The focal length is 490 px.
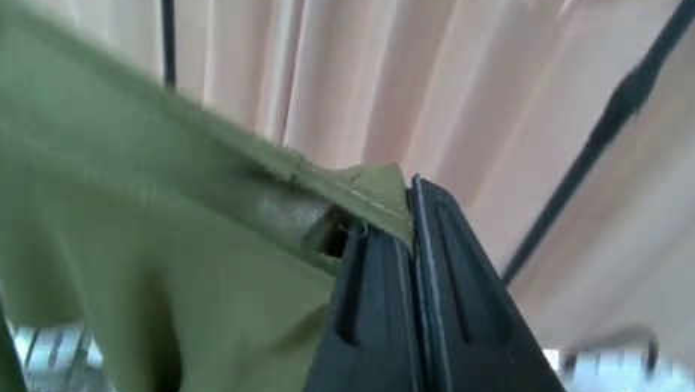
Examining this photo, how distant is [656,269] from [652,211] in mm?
156

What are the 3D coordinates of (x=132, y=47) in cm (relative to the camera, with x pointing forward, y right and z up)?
(120.8, -51.3, 35.6)

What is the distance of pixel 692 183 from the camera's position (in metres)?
0.828

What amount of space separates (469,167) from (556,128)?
7.49 inches

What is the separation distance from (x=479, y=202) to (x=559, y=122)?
0.793 ft

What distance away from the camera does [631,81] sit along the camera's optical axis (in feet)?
2.524

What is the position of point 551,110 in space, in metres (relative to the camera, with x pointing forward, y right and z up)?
(0.850, 0.359, 0.150)

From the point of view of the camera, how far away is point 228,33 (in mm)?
1057

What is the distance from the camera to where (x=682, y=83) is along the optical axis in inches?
29.19

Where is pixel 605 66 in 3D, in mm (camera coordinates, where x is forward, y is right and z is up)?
(771, 414, 207)

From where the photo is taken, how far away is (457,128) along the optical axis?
0.954 meters

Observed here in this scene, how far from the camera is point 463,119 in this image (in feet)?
3.062

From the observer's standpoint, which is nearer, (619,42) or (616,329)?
(619,42)

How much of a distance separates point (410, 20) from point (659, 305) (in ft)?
2.613

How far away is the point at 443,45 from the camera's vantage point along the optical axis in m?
0.866

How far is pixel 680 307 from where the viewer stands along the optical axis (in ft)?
3.265

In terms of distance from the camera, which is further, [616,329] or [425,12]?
[616,329]

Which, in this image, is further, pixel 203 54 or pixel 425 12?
pixel 203 54

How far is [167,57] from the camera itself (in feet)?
3.918

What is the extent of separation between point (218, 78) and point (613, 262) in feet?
3.132

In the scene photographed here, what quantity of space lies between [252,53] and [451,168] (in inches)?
19.17
